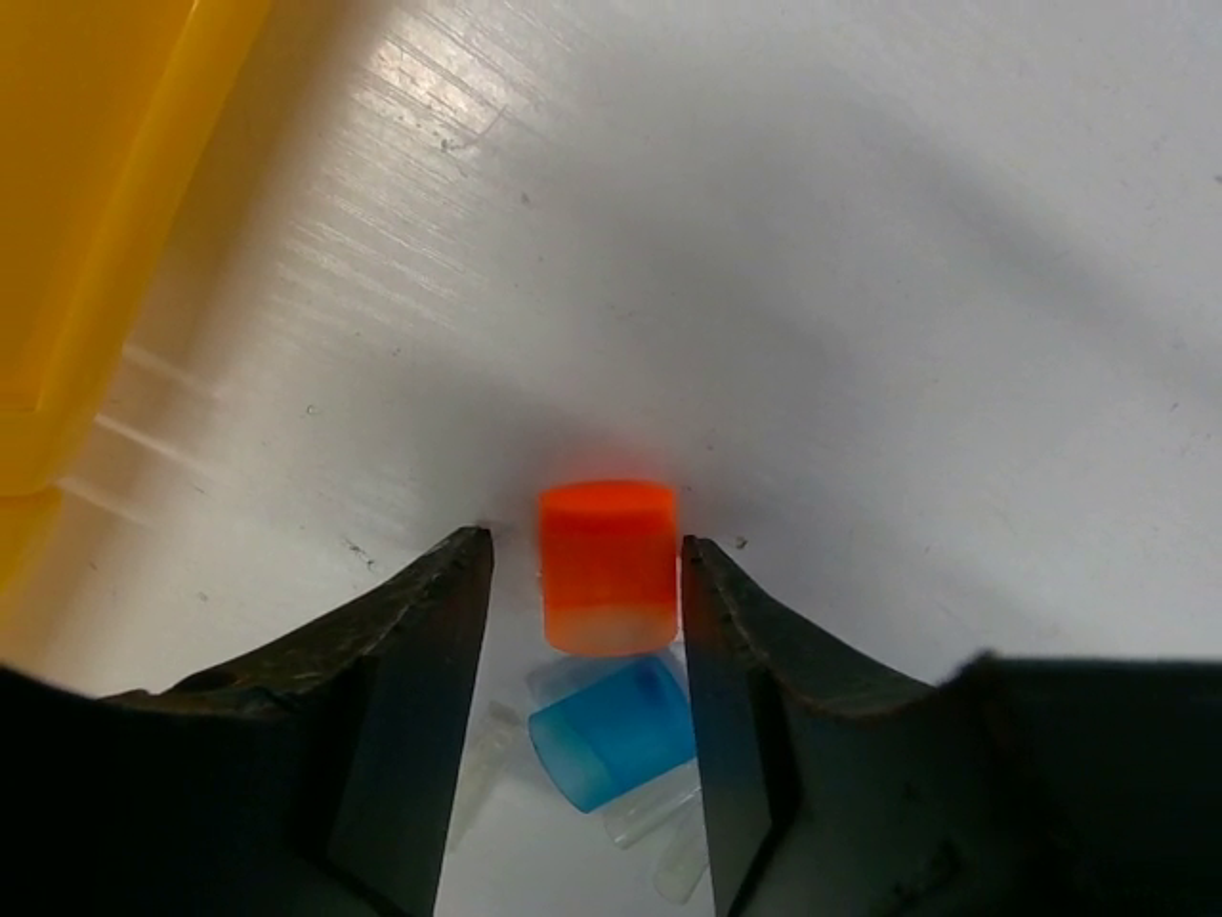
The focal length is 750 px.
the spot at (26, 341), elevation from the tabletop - 36 mm.
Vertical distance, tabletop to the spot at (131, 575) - 0 mm.
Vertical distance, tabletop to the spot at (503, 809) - 0 mm.
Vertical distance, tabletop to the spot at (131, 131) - 34 mm.
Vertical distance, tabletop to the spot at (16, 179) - 40 mm.
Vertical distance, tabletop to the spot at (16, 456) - 32 mm.
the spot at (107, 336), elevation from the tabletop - 28 mm.
